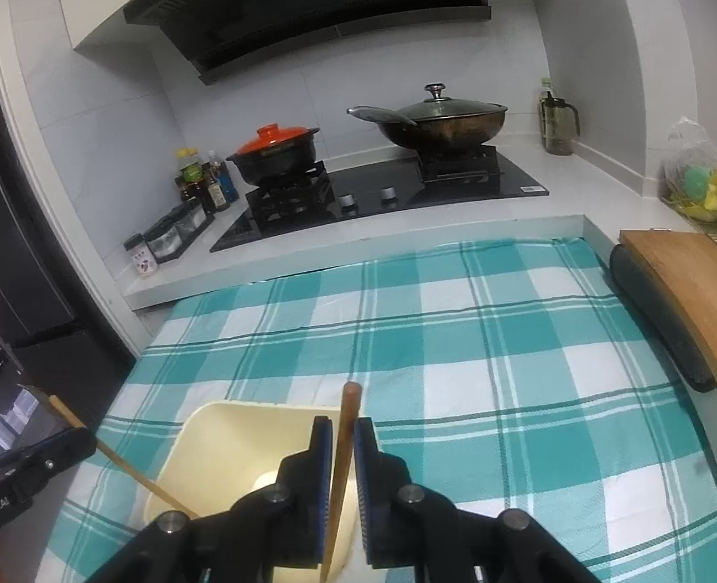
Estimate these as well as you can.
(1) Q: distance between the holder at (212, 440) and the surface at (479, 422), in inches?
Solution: 10.0in
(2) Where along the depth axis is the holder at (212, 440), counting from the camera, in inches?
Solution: 9.6in
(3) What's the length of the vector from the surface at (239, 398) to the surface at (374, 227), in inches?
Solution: 14.7in
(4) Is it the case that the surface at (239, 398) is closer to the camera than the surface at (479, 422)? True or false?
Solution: False
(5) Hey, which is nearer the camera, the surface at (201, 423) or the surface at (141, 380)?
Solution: The surface at (201, 423)
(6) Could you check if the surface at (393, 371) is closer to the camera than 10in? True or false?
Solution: False
